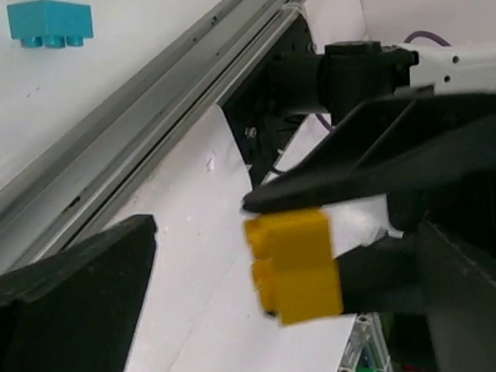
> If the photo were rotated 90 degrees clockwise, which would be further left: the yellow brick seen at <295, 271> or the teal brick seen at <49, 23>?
the yellow brick
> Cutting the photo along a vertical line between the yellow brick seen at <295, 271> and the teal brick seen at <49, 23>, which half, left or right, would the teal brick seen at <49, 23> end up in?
left
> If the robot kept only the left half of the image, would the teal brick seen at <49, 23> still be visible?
yes
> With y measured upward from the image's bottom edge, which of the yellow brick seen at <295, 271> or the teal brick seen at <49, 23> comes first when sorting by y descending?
the teal brick
